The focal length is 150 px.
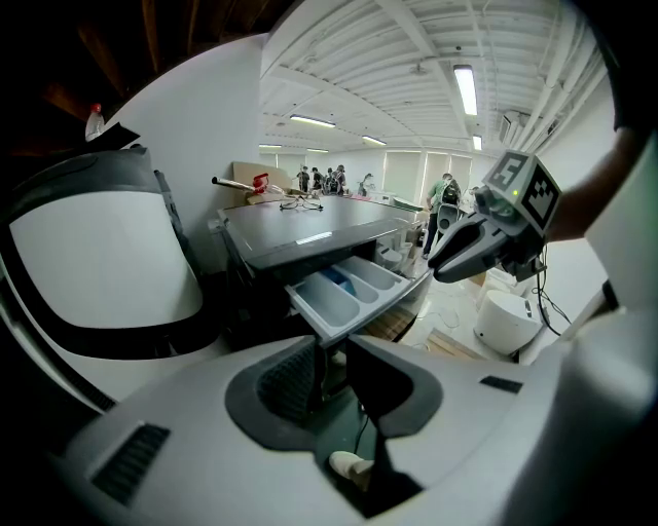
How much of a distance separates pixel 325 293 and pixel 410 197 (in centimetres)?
619.0

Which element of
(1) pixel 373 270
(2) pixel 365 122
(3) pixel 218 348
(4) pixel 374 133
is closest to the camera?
(1) pixel 373 270

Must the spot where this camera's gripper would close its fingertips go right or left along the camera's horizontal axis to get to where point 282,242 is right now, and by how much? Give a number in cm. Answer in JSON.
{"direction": "left", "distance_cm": 8.2}

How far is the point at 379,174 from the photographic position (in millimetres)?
4965

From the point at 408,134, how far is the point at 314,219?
18.363ft

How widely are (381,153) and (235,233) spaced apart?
6.226 metres

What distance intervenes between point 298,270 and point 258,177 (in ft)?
3.269

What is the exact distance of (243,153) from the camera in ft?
3.724

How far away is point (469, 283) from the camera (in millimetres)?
1991

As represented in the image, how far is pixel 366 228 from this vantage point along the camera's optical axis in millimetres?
304

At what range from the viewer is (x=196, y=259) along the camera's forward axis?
1148 mm

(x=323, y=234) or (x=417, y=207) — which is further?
(x=417, y=207)

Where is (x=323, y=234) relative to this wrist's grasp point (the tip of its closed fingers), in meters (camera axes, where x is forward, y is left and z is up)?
(0.156, 0.019, 0.101)

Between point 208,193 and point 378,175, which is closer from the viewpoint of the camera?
point 208,193

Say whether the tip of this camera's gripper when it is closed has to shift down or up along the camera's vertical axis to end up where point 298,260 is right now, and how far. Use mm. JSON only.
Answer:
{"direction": "up", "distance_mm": 55}

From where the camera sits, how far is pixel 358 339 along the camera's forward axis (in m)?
0.090

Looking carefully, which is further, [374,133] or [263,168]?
[374,133]

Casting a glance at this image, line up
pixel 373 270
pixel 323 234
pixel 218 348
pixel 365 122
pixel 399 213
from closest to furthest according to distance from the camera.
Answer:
pixel 373 270 → pixel 323 234 → pixel 218 348 → pixel 399 213 → pixel 365 122

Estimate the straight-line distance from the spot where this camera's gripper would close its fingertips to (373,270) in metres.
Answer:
0.130

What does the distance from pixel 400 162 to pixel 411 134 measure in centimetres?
126.3

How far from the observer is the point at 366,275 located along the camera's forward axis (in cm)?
21.6

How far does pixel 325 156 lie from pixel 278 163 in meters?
1.829

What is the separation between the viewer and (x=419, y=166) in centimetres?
455.7

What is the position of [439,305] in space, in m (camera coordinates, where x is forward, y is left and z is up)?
(1.586, -1.320, -0.528)

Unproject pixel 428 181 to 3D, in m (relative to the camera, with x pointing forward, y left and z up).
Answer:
(4.619, -3.547, 2.921)

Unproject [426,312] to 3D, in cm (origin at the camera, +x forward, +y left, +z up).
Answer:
(149.9, -106.9, -56.7)

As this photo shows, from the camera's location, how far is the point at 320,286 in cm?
19.2
